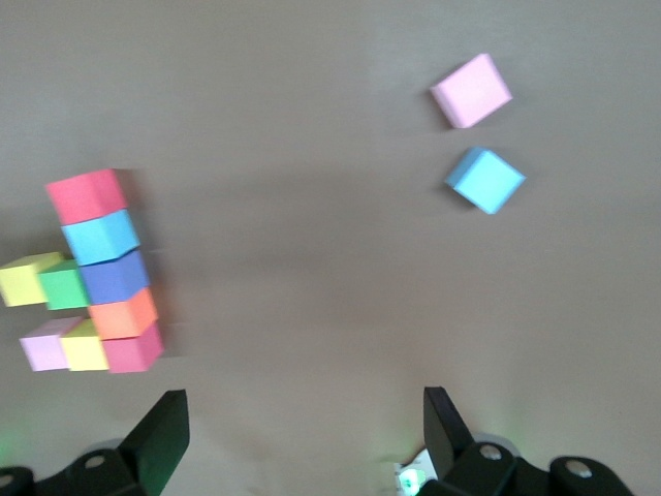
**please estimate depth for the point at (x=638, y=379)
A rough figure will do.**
It's roughly 639 mm from the lens.

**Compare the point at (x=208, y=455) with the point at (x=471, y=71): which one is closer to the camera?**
The point at (x=471, y=71).

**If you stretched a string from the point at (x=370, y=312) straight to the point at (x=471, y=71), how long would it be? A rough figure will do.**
Straight line: 365 mm.

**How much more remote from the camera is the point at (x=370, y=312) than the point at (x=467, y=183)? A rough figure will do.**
132 mm more distance.

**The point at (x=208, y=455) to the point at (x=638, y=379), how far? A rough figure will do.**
Looks like 762 mm.

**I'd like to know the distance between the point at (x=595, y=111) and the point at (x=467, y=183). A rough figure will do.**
About 199 mm.

